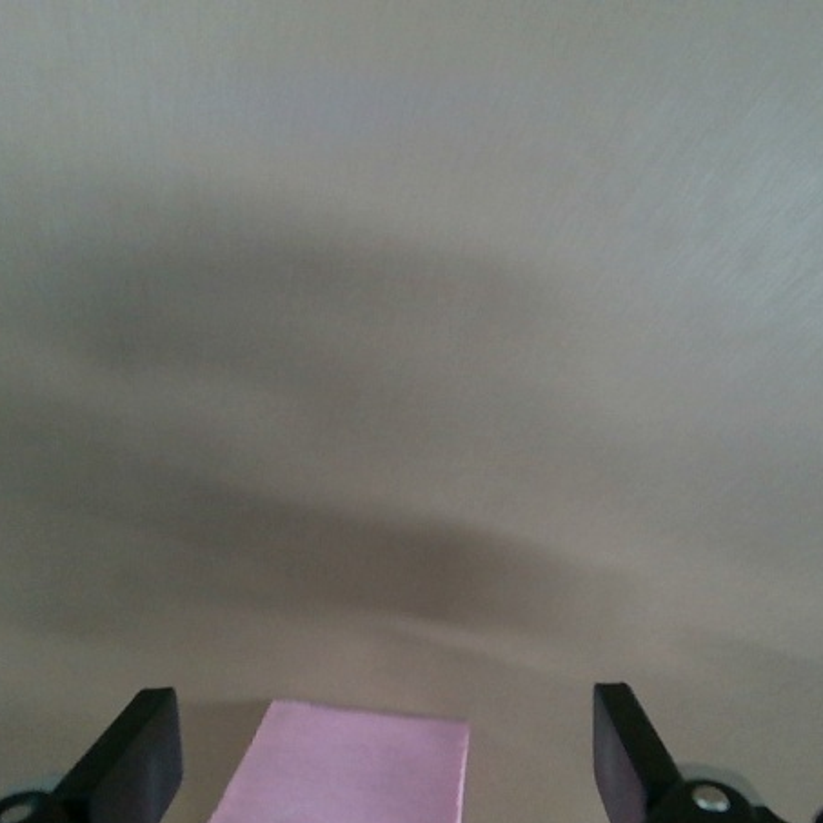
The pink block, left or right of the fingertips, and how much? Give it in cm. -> 1.6 to the left
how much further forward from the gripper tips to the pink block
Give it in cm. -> 2.6
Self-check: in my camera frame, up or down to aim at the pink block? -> down
